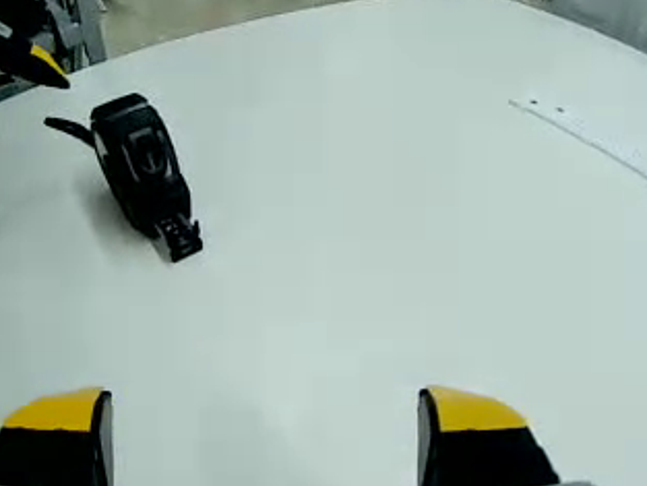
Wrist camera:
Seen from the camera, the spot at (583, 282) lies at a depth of 269 millimeters.
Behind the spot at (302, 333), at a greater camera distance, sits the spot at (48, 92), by 231 millimeters.
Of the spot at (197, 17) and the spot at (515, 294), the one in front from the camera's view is the spot at (515, 294).
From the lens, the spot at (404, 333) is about 244 millimeters away.
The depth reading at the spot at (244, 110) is 424 millimeters.
